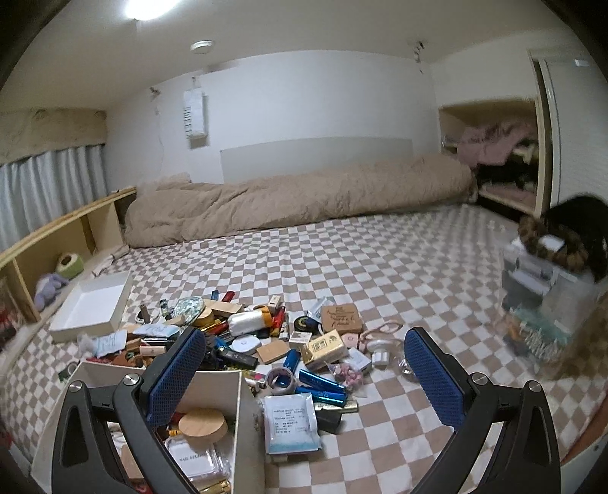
the white sachet at (291, 422)/the tape roll at (281, 378) closer to camera: The white sachet
the square wooden plaque at (340, 319) to the tape roll at (281, 378) straight line: 163mm
the white cardboard box at (213, 380) range from camera: 240mm
depth reading for the surface at (122, 203): 1018mm
the round wooden coaster at (203, 426) depth: 225mm
